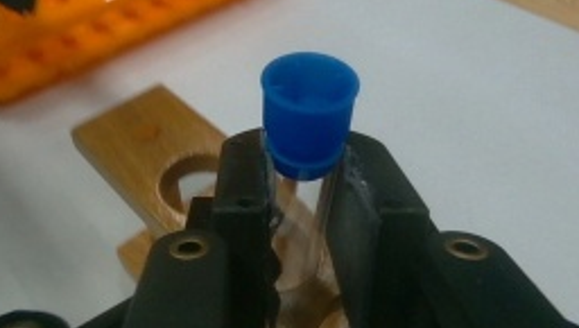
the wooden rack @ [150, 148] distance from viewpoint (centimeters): 14.5
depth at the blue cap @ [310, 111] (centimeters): 6.7
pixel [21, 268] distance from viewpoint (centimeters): 20.9
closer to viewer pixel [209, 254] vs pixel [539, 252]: pixel [209, 254]
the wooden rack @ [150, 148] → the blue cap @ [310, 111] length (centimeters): 8.9
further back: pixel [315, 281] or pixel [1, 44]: pixel [1, 44]
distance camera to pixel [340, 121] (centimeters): 7.0
